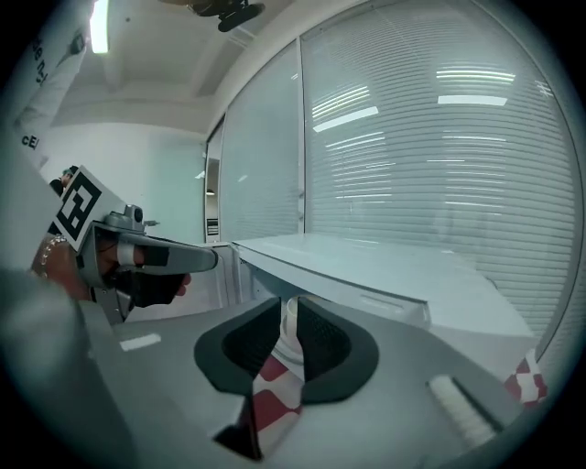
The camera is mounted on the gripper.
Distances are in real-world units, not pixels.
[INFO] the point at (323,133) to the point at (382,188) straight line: 33.4 cm.
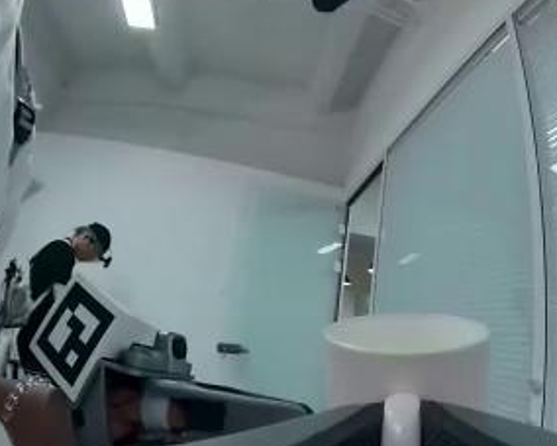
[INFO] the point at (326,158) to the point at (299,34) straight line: 119.5 cm.
